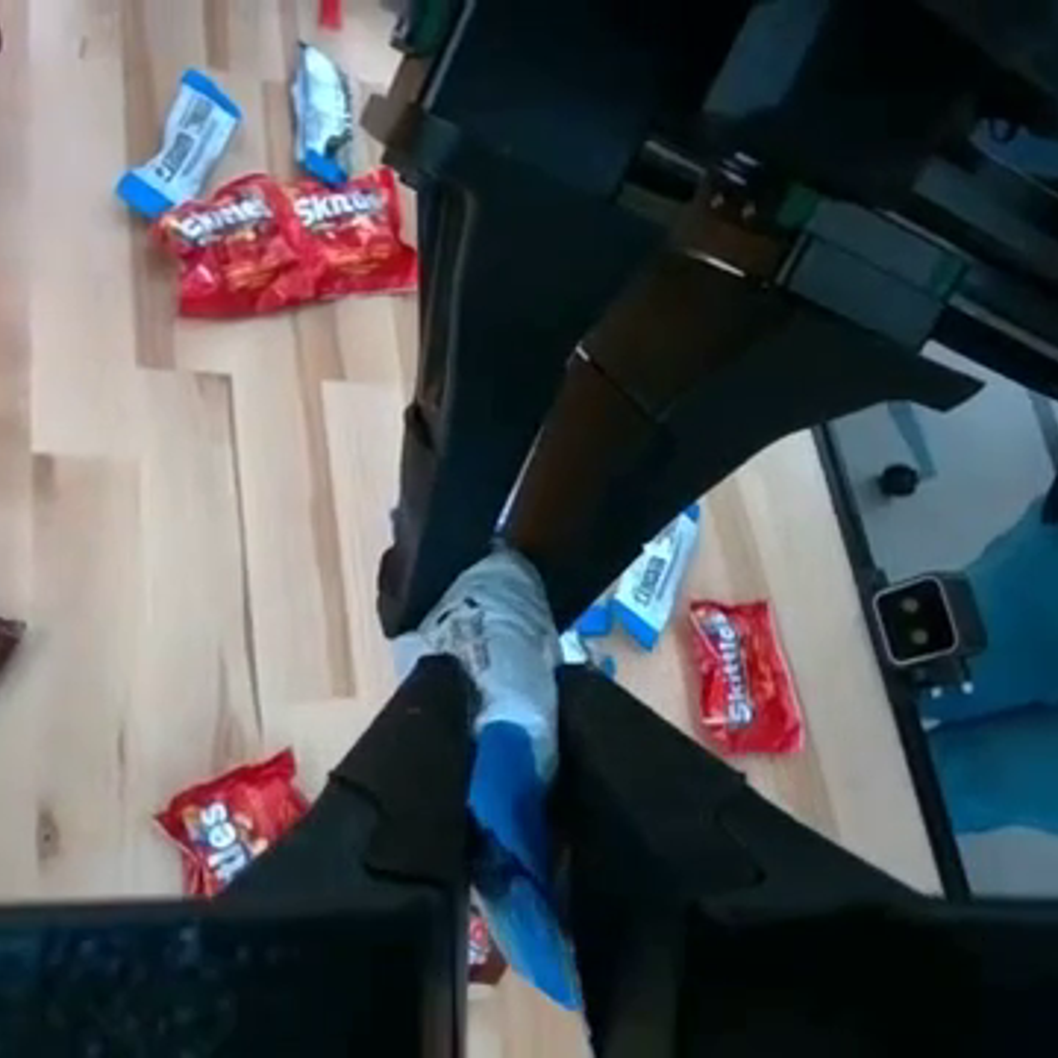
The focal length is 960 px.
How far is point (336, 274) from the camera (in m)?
0.479
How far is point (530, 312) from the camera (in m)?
0.113
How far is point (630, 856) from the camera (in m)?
0.076
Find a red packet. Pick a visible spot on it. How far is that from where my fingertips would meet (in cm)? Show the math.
Where the fingertips would meet: at (514, 705), depth ≈ 11.0 cm
Red packet: at (747, 689), depth ≈ 48.5 cm
Ahead = object depth - fingertip depth = 48.5 - 11.0 = 37.5 cm
Right of the fingertips ≈ 15.4 cm
Down from the fingertips ≈ 5.8 cm
Straight-line distance = √(ahead² + right² + down²) = √(37.5² + 15.4² + 5.8²) = 41.0 cm
